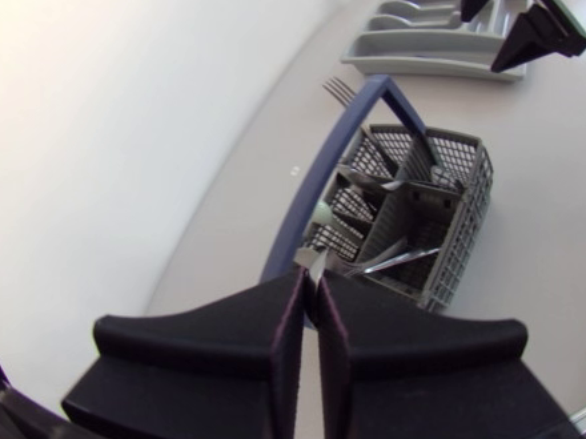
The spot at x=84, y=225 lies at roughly 58.9 centimeters from the camera.
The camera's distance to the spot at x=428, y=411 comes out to 3.3 centimeters.
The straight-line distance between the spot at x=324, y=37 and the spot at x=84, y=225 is 79.6 centimeters.
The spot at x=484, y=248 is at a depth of 30.2 centimeters.
